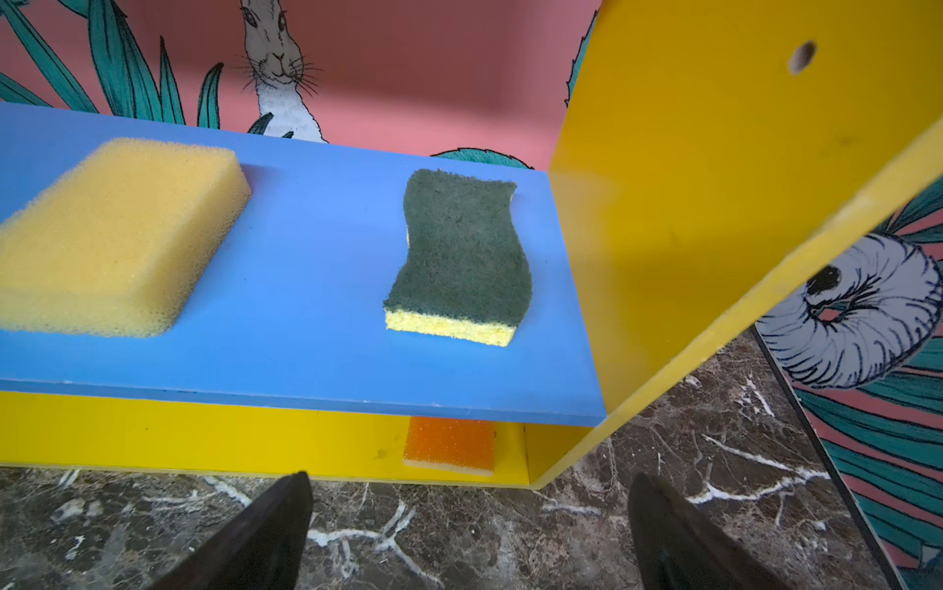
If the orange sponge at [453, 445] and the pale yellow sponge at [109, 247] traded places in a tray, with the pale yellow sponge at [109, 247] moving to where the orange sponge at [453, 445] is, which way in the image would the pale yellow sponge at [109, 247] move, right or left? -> right
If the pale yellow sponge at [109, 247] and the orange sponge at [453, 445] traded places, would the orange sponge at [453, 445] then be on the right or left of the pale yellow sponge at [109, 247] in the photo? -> left
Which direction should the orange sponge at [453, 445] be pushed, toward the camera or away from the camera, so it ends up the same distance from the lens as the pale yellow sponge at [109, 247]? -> toward the camera
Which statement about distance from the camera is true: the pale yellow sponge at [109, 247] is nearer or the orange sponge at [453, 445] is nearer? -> the pale yellow sponge is nearer
